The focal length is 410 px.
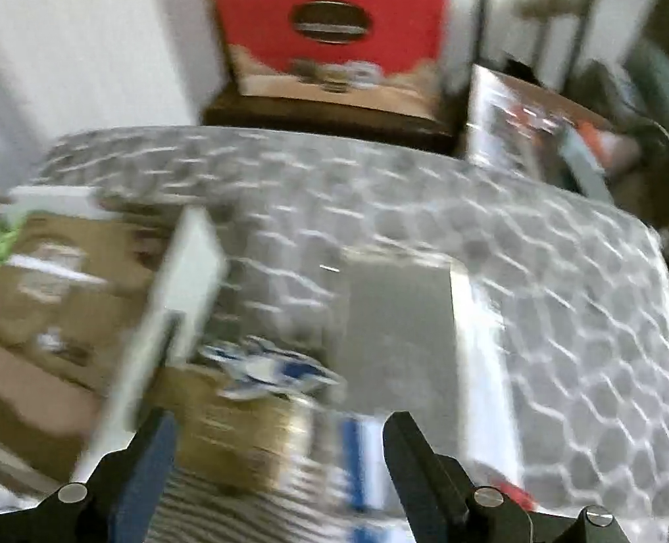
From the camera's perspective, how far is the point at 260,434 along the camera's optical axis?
0.590ft

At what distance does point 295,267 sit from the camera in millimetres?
257

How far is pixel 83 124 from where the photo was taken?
39.9 cm

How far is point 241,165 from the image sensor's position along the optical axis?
30.6 centimetres

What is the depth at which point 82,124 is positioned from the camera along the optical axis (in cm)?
39.5

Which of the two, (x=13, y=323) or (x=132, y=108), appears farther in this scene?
(x=132, y=108)

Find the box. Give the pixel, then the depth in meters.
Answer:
(27, 333), 0.173 meters

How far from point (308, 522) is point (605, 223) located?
314mm

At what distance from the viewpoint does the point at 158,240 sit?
20.8cm

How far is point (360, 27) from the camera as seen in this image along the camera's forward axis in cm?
50.2

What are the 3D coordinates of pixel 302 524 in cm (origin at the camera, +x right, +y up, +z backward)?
(-1.3, -12.7, -17.6)

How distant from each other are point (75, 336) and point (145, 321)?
4.4 cm

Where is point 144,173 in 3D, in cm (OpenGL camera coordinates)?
(-15.7, 8.7, -31.0)

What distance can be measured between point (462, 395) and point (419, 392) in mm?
25

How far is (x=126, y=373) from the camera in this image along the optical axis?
6.18 inches

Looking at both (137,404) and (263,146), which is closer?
(137,404)

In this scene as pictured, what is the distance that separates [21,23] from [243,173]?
30.2cm

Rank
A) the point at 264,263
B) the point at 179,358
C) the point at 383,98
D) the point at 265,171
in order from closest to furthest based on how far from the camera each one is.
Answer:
the point at 179,358 < the point at 264,263 < the point at 265,171 < the point at 383,98
